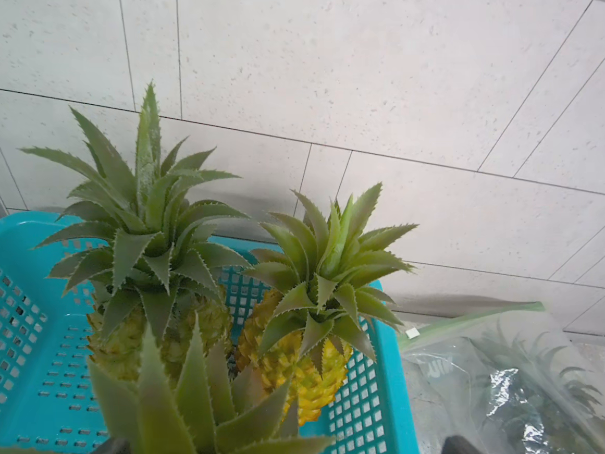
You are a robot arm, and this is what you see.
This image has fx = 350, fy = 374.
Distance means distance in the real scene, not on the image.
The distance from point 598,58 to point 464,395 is 306 mm.
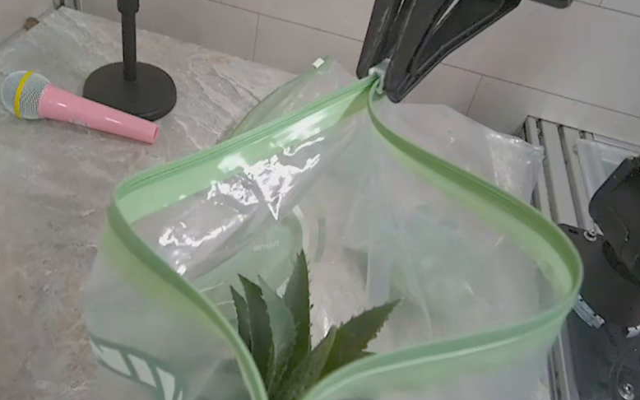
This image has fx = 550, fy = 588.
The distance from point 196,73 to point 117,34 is 141 mm.
